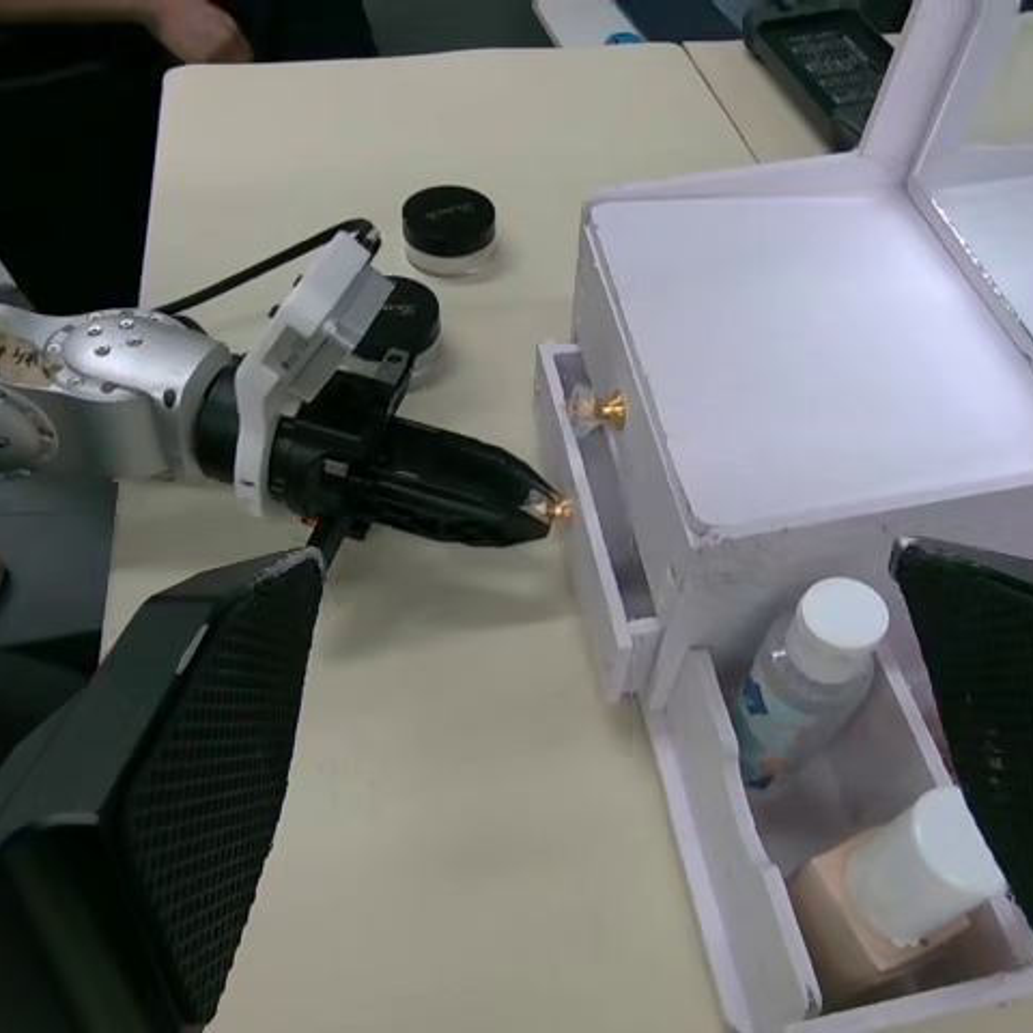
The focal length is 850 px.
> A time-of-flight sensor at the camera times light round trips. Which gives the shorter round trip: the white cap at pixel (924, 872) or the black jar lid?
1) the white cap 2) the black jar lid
1
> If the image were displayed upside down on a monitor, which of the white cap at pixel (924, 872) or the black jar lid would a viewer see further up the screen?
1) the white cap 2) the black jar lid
1
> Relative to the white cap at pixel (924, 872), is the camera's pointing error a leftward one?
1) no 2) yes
2
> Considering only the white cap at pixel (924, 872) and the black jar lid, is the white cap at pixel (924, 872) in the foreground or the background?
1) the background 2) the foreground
2
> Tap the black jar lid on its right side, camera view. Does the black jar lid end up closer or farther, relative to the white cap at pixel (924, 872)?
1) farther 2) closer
1
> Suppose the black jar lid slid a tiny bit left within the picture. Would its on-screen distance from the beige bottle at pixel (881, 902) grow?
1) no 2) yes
2
